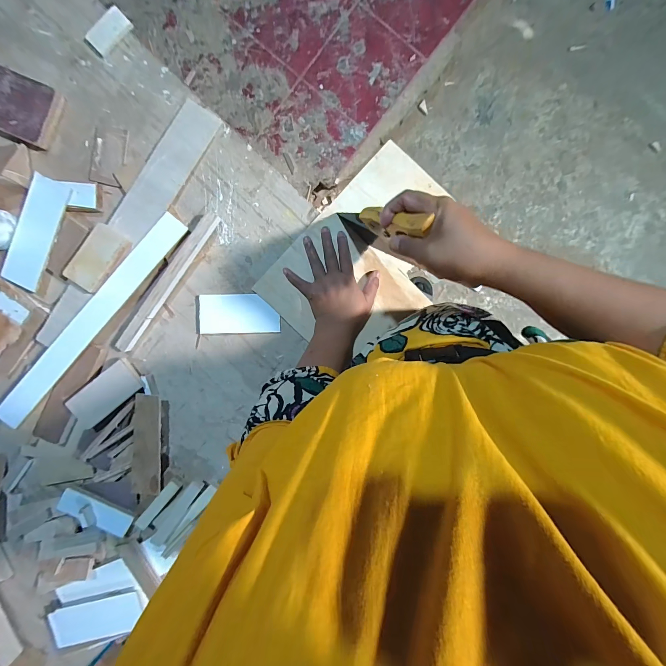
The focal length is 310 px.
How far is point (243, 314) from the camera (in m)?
0.524
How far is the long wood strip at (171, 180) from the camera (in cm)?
50.4
